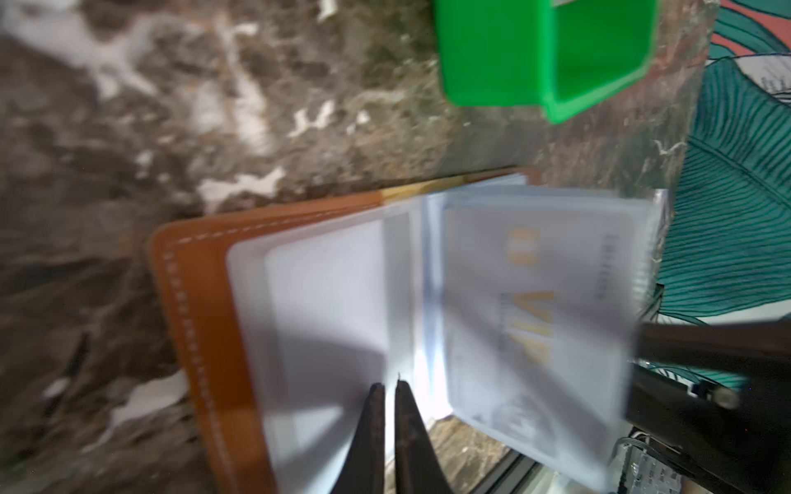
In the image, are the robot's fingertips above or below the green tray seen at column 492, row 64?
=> below
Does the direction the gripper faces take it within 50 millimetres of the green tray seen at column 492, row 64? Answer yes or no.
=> no
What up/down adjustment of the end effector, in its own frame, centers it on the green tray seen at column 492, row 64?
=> up: 94 millimetres
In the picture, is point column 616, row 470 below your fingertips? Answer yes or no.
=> yes
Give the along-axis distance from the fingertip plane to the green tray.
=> 31 millimetres
